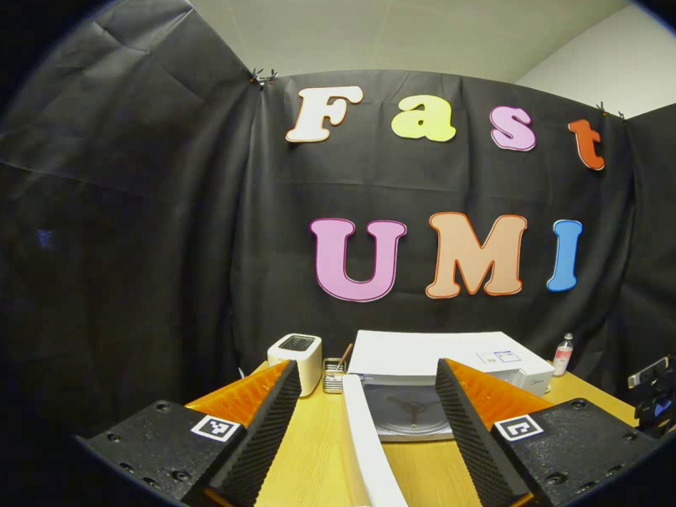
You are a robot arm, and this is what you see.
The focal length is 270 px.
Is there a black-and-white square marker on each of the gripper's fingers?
Yes, one on each side.

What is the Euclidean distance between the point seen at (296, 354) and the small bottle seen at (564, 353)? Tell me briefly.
Just about 819 millimeters.

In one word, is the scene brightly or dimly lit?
Brightly

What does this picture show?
A two-fingered gripper faces a wooden table with a white microwave-like appliance whose door is open, in front of a black curtain with colorful letters on it.

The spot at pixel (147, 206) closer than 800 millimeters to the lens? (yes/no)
Yes.

